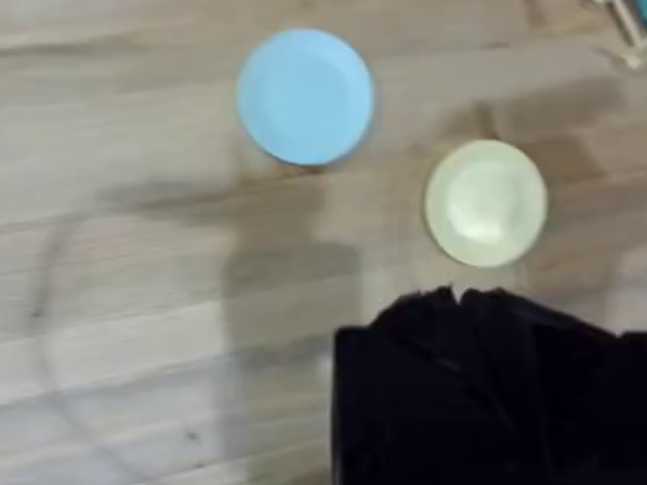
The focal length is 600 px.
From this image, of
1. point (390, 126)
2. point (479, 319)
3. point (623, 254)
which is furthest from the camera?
point (623, 254)

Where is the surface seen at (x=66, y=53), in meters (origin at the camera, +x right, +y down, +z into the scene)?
(-0.205, -0.151, 0.484)

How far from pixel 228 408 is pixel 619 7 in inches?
19.90

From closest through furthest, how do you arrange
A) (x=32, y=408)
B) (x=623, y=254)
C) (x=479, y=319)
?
(x=479, y=319) < (x=32, y=408) < (x=623, y=254)

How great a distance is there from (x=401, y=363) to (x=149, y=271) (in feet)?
1.242

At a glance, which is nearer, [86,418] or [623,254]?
[86,418]

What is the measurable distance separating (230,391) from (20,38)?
1.084ft

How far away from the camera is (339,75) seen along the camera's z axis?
1.702 ft

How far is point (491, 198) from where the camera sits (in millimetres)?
549

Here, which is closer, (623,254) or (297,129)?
(297,129)

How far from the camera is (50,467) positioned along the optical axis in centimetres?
47.8

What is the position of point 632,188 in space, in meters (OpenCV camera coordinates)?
(0.296, -0.051, 0.578)

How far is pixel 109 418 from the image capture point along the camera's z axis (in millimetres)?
487

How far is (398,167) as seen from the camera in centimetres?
53.5

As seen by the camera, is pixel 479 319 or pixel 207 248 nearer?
pixel 479 319

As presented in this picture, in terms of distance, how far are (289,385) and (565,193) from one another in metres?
0.310

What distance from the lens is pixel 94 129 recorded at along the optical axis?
487mm

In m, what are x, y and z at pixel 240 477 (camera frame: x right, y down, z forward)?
(-0.071, 0.201, 0.508)

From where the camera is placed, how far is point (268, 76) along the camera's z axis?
1.666 ft

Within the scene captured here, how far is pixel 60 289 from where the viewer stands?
0.481m

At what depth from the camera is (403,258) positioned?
53.6cm

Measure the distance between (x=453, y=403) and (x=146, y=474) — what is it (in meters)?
0.423

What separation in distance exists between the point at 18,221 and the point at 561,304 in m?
0.480
